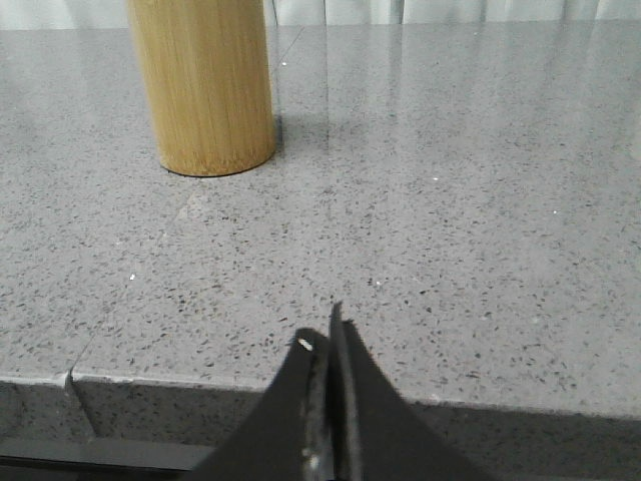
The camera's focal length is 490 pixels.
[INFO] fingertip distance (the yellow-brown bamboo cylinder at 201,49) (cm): 21.7
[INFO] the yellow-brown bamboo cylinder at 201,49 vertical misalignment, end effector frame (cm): 6.7 up
